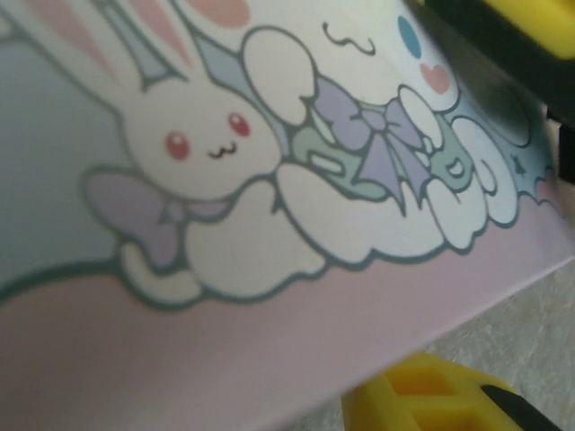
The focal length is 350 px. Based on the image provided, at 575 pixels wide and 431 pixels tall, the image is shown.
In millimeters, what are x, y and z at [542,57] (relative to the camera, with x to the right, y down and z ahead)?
(39, -24, 52)

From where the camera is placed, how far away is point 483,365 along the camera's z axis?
7.04 inches

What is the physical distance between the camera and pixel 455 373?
0.221 ft

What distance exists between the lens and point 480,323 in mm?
189

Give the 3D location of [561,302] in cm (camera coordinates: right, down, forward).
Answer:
(21.4, 6.6, 26.8)

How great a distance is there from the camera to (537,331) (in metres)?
0.228

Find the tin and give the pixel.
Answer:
[269,180]

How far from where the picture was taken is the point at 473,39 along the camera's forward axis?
5.8 cm

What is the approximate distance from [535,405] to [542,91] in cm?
21.5

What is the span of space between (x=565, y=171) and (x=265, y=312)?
3.51 inches

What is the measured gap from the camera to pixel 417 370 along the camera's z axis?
0.070 meters

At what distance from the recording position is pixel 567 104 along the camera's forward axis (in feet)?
0.181

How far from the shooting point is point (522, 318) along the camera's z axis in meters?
0.220

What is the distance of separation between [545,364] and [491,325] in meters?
0.065
